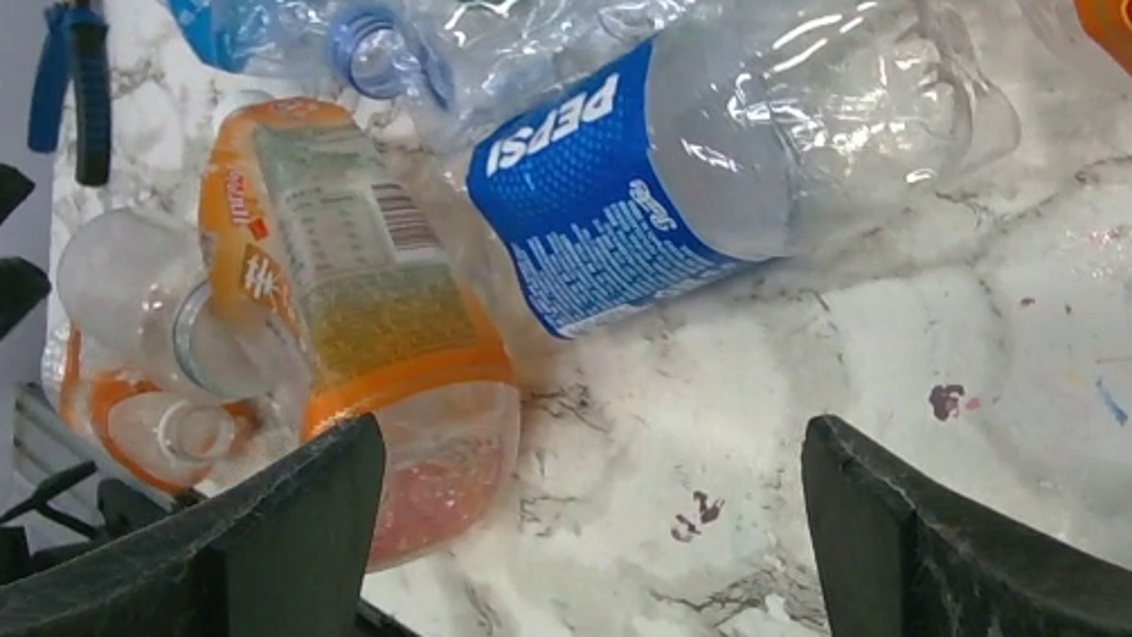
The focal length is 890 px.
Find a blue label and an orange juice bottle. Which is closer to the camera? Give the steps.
Blue label: at (563, 183), depth: about 22.6 cm
Orange juice bottle: at (313, 237), depth: about 25.7 cm
Depths: 22.6 < 25.7
Answer: blue label
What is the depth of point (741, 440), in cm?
25.1
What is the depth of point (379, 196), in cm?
27.1
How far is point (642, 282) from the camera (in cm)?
23.1
